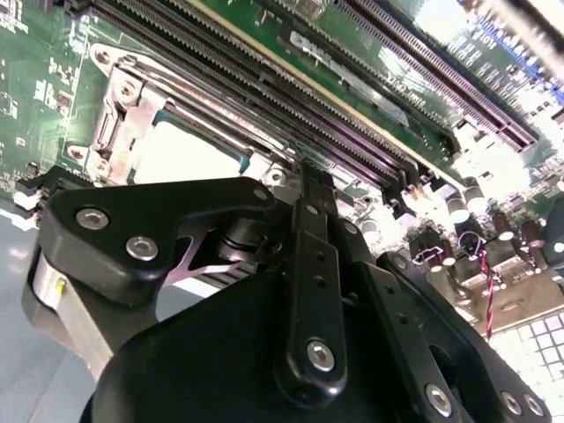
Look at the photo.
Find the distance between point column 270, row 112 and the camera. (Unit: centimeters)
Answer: 13.5 cm
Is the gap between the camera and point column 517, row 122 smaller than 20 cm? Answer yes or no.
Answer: yes
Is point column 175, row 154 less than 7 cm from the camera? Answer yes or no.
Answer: no
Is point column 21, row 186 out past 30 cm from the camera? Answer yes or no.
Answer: no
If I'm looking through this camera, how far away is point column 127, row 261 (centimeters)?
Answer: 6.9 cm
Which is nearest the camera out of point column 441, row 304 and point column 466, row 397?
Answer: point column 466, row 397
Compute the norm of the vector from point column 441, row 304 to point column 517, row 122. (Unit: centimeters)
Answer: 7.1 cm
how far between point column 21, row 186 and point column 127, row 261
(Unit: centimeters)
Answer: 13.0 cm
